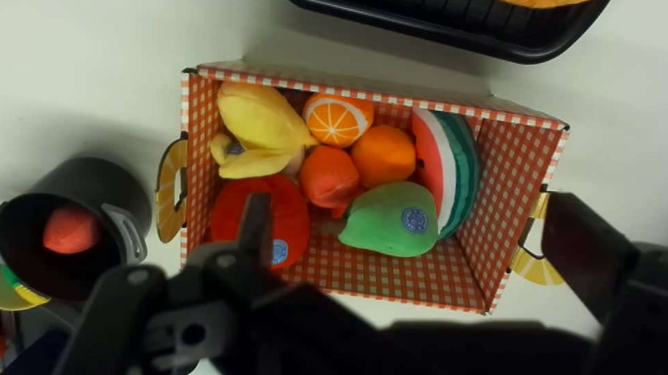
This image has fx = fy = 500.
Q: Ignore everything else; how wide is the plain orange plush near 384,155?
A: Something like 2.0 inches.
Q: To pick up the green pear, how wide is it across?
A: That'd be about 2.8 inches.
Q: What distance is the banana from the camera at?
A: That's 14.9 inches.
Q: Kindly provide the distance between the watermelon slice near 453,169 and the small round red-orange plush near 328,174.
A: approx 3.9 inches
